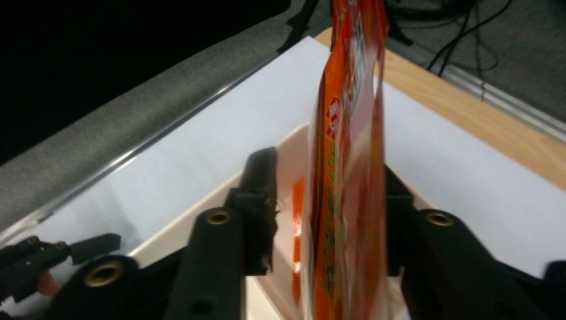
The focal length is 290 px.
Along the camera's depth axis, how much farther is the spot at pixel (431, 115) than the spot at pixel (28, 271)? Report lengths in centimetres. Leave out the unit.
9.2
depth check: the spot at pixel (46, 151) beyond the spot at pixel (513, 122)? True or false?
True.
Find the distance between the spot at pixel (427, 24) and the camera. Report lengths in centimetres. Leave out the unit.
130.3
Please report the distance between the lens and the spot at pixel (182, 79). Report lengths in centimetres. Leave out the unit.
135.4
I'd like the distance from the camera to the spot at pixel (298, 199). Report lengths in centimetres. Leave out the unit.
28.8
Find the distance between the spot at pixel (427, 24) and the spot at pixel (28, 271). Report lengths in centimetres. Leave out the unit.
154.7
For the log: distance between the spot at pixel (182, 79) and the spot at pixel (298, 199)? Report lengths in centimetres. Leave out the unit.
124.3
